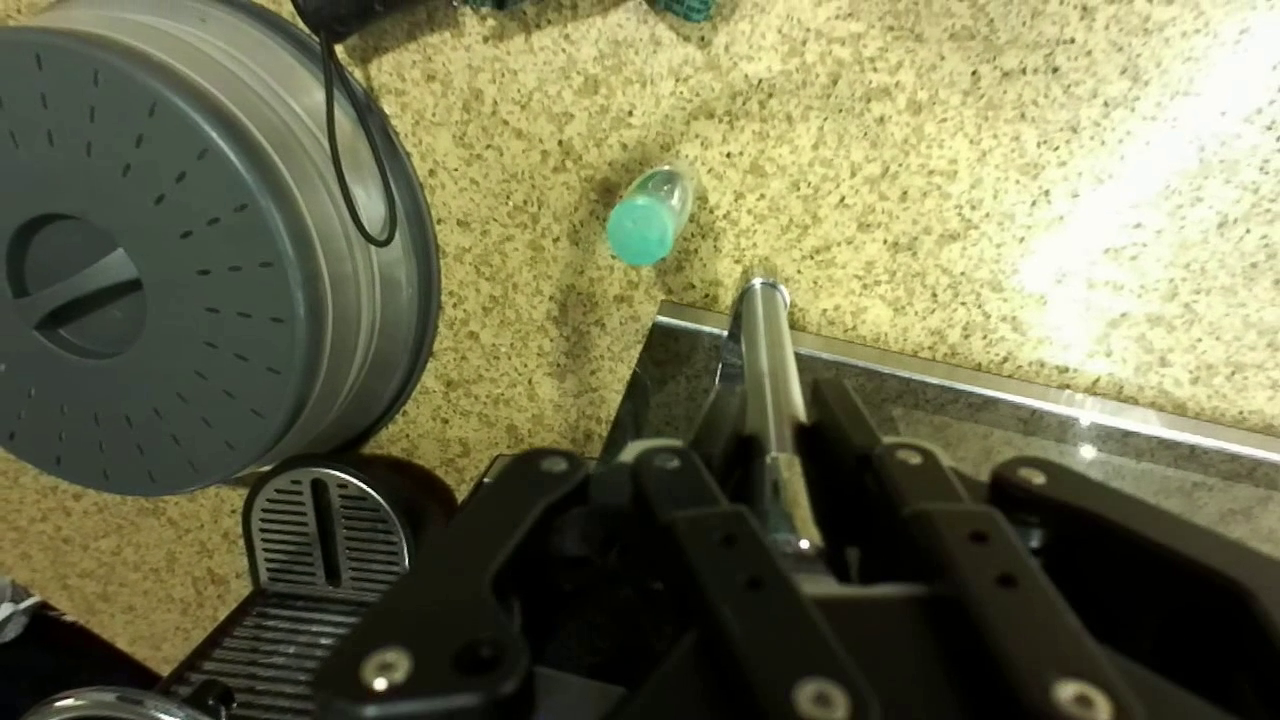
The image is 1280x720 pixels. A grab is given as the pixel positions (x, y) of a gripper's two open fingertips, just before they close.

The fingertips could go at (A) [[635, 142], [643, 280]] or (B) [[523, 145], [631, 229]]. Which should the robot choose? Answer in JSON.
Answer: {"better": "A", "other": "finger_hits_object"}

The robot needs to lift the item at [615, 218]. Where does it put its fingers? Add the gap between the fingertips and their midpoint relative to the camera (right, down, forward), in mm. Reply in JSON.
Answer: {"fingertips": [[609, 170], [703, 250]], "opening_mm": 46, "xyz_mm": [5, -57, 278]}

